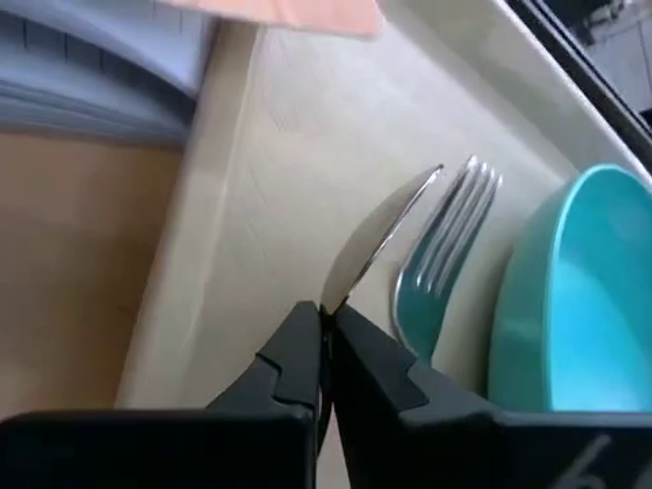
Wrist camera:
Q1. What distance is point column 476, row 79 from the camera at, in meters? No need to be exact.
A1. about 0.21 meters

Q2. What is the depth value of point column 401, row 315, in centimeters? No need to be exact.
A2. about 15 centimeters

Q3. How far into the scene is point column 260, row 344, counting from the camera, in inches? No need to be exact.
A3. about 5 inches

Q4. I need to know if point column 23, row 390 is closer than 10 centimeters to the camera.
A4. yes

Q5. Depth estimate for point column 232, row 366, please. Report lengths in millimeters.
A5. about 110 millimeters

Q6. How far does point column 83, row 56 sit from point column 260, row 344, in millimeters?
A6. about 81 millimeters

